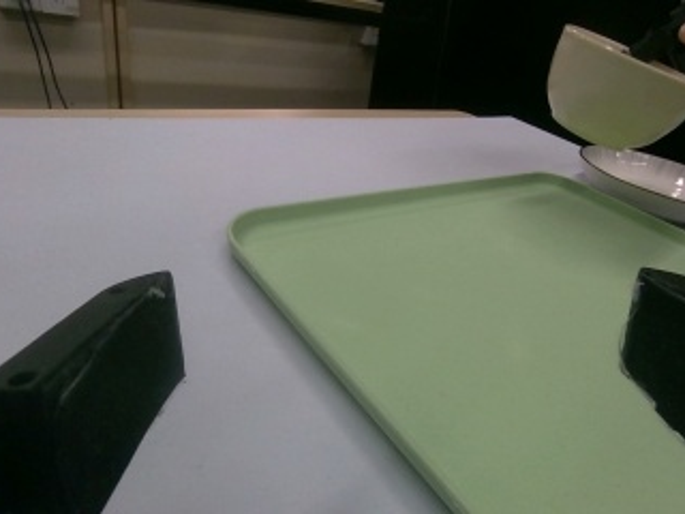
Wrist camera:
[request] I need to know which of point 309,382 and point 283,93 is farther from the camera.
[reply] Point 283,93 is farther.
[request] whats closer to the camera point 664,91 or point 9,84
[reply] Point 664,91, it seems.
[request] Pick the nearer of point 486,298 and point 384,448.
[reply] Pretty sure it's point 384,448.
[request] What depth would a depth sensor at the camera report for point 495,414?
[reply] Point 495,414 sits about 0.201 m away.
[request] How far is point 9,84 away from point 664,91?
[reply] That's roughly 1.463 m.
